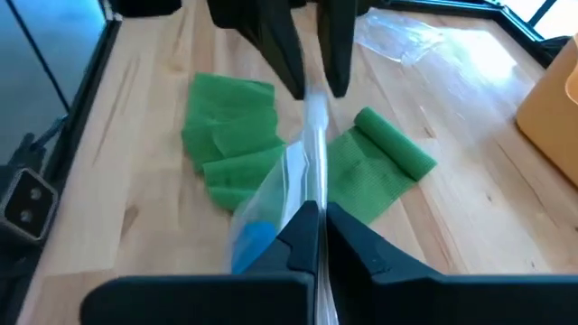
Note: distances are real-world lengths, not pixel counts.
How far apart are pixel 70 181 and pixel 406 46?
0.507 metres

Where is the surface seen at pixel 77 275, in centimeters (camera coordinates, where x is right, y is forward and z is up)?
(-16.1, 21.3, -8.3)

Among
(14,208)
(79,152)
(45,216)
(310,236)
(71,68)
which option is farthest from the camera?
(71,68)

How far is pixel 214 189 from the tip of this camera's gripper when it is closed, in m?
0.174

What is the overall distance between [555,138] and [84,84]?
57.0 centimetres

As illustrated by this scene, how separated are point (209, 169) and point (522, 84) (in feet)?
1.728

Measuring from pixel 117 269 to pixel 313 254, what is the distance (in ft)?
0.706

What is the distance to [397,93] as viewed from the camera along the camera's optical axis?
0.413m

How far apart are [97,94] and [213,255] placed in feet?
0.756

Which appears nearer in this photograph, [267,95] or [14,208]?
[14,208]

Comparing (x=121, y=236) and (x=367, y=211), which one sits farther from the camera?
(x=367, y=211)

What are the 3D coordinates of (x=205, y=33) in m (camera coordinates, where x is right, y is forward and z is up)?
(-0.130, 0.424, 0.189)

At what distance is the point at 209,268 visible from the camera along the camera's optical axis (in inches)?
9.11

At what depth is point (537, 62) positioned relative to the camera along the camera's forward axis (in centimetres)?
54.0

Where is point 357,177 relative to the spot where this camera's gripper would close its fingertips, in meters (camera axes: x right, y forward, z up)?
(0.055, 0.195, 0.004)

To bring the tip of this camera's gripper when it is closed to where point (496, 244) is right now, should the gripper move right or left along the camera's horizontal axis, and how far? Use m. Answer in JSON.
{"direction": "right", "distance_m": 0.191}

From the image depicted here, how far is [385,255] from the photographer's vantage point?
0.215ft

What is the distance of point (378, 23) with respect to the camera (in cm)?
52.7

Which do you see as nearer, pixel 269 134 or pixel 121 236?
pixel 121 236

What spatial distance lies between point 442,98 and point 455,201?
0.591ft

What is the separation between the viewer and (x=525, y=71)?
514 mm

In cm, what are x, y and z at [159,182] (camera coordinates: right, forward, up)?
(-12.5, 26.9, -1.8)

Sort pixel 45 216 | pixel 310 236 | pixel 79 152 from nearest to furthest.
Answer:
pixel 310 236, pixel 45 216, pixel 79 152

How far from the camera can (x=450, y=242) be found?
0.924 ft

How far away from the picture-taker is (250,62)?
399 mm

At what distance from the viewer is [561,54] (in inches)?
13.80

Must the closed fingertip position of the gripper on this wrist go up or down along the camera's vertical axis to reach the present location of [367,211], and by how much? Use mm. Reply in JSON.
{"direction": "down", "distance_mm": 29}
